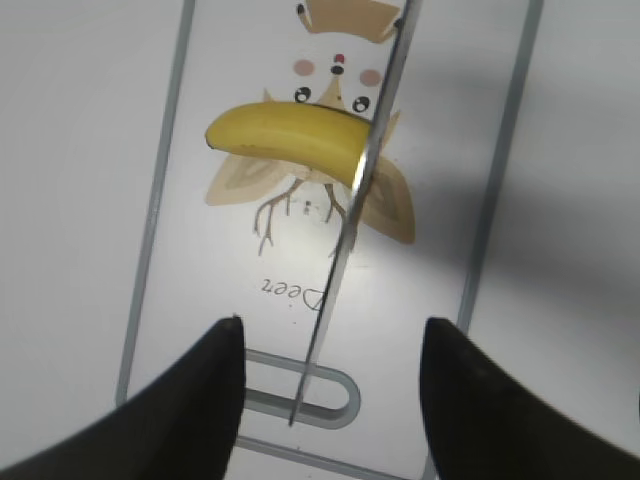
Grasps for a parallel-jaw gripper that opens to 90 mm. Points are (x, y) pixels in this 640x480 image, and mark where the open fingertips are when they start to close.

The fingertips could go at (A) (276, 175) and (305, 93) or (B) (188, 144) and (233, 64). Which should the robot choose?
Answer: A

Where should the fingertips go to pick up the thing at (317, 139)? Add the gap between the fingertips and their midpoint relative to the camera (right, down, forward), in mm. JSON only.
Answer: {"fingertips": [[279, 181], [323, 88]], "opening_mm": 63, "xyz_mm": [-14, -56, 305]}

